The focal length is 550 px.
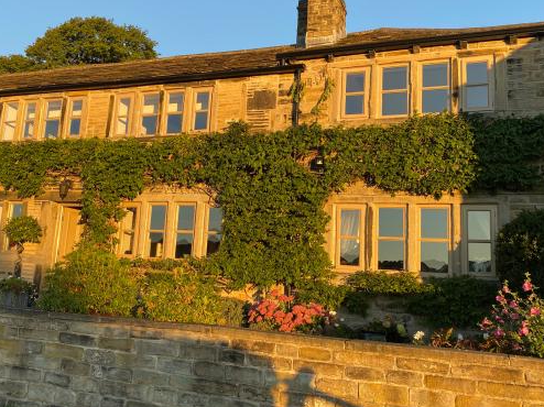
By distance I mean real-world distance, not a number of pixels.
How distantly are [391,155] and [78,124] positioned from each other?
9.07 m

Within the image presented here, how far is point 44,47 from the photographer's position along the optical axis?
32.4 metres

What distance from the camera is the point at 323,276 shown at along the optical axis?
39.3ft

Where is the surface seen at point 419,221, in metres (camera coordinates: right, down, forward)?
(3.14, 0.38, 11.96)

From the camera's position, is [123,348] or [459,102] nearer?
[123,348]

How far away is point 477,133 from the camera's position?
37.9ft

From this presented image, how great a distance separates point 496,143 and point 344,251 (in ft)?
12.7

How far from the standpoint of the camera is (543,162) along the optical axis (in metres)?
11.3

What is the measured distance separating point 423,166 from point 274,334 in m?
6.73

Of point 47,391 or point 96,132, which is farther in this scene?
point 96,132

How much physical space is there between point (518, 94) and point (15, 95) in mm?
13899

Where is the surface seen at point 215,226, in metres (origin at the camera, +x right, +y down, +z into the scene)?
(-1.41, 0.56, 13.48)

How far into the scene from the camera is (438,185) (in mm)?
11642

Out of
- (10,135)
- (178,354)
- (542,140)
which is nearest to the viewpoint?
(178,354)

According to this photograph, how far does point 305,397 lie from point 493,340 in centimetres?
234

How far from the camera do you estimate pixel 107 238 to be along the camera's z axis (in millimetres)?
13968

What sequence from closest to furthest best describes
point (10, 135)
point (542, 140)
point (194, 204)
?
point (542, 140)
point (194, 204)
point (10, 135)

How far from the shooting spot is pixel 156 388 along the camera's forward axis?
260 inches

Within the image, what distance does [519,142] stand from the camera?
11.2 m

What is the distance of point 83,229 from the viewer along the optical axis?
15.4m

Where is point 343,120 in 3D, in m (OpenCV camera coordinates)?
(1.67, -1.97, 12.96)

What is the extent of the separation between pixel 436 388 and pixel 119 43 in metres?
31.2

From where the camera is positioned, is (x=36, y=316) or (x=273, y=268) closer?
(x=36, y=316)
